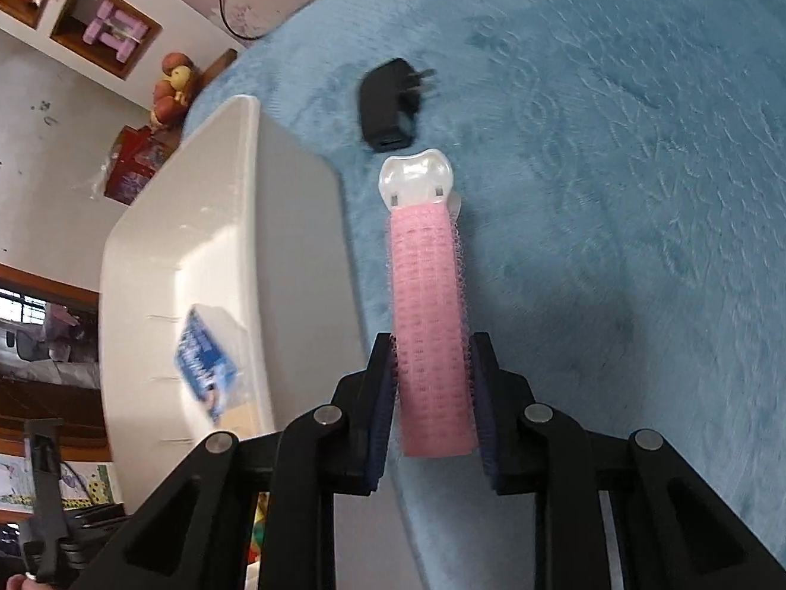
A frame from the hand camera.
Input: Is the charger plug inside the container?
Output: No, it is not.
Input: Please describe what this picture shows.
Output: A black two-fingered gripper is positioned around a pink hair roller with a white end above a blue textured cloth, with a white container to the left and a black charger plug nearby.
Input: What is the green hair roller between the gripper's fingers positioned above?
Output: The hair roller is pink rather than green, and it is above a blue cloth.
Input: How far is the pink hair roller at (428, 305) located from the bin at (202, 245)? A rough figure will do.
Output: roughly 277 mm
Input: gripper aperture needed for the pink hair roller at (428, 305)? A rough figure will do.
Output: roughly 24 mm
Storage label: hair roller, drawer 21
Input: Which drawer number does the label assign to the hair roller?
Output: Drawer 21.
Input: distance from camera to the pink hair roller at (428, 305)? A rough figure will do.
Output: roughly 120 mm
